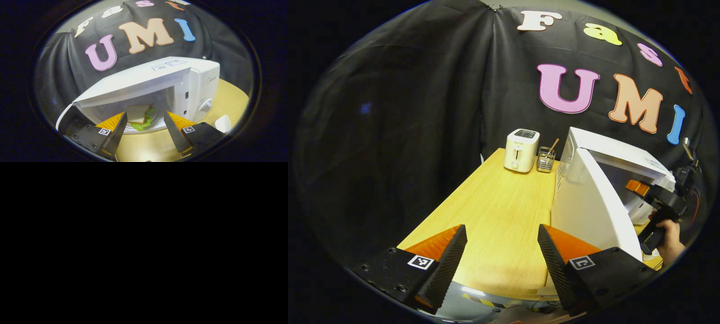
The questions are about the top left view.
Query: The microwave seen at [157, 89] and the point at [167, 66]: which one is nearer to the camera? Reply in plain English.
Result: The microwave seen at [157, 89] sits closer.
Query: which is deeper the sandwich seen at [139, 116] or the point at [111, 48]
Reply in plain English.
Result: The point at [111, 48] lies farther out.
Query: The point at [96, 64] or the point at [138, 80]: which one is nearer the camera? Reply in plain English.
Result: The point at [138, 80] is closer.
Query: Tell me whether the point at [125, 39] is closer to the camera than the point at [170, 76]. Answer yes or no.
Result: No.
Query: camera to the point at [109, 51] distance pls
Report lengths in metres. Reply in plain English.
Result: Roughly 0.472 meters from the viewpoint.
